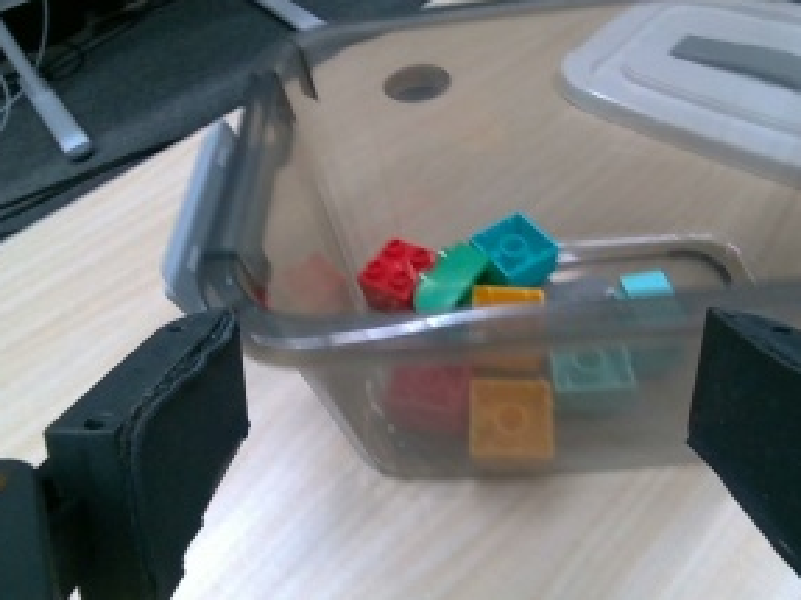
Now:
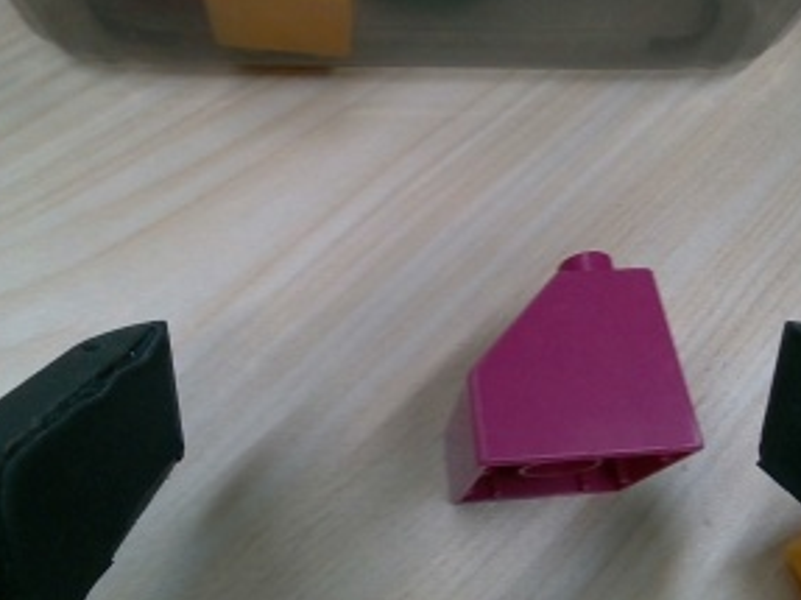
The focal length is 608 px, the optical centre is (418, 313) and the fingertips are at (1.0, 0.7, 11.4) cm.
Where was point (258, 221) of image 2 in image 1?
[509, 587]
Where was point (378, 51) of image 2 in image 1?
[565, 464]
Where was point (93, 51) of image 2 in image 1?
[395, 466]
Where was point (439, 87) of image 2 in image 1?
[603, 476]
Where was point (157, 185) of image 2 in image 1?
[447, 563]
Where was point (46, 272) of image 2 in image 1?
out of view
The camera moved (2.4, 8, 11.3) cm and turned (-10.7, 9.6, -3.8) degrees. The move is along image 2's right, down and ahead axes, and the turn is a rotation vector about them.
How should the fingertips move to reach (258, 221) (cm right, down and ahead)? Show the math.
In image 1: (509, 587)
Lens distortion: small
Without the rotation = (509, 587) rotated by (10.7, -9.6, 3.8) degrees = (390, 460)
Disparity in y = 460 − 221 = 239 px
Pixels from centre = 460 − 313 = 147 px
Depth = (focal length × move down − pixels from centre × move ahead) ÷ disparity = (608 × 8 − 147 × 11.3) ÷ 239 = (4864 − 1661.1) ÷ 239 = 3202.9 ÷ 239 = 13.4 cm
Right of the camera = (x − centre x) × depth ÷ focal length = (258 − 418) × 13.4 ÷ 608 = -3.5 cm
Down from the camera = (y − centre y) × depth ÷ focal length = (221 − 313) × 13.4 ÷ 608 = -2.0 cm
Offset = (right, down, depth) − fingertips = (-3.5, -2.0, 13.4) − (1.0, 0.7, 11.4) = (-4.5, -2.7, 2.0) cm
Would the fingertips close on that exact spot? no
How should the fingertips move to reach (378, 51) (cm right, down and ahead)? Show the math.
In image 1: (565, 464)
Lens distortion: small
Without the rotation = (565, 464) rotated by (10.7, -9.6, 3.8) degrees = (452, 351)
Disparity in y = 351 − 51 = 300 px
Pixels from centre = 351 − 313 = 38 px
Depth = (focal length × move down − pixels from centre × move ahead) ÷ disparity = (608 × 8 − 38 × 11.3) ÷ 300 = (4864 − 429.4) ÷ 300 = 4434.6 ÷ 300 = 14.8 cm
Right of the camera = (x − centre x) × depth ÷ focal length = (378 − 418) × 14.8 ÷ 608 = -1.0 cm
Down from the camera = (y − centre y) × depth ÷ focal length = (51 − 313) × 14.8 ÷ 608 = -6.4 cm
Offset = (right, down, depth) − fingertips = (-1.0, -6.4, 14.8) − (1.0, 0.7, 11.4) = (-2.0, -7.1, 3.4) cm
Would the fingertips close on that exact spot? no
